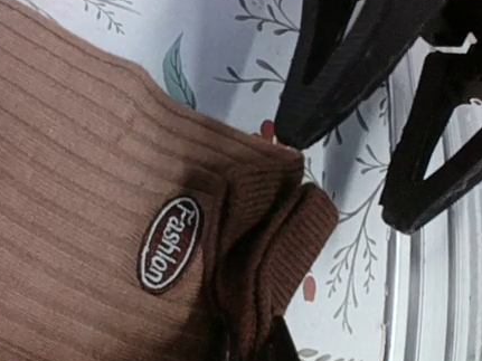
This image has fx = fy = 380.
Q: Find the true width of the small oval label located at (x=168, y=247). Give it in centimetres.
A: 1.3
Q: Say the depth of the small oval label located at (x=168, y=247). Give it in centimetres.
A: 9.2
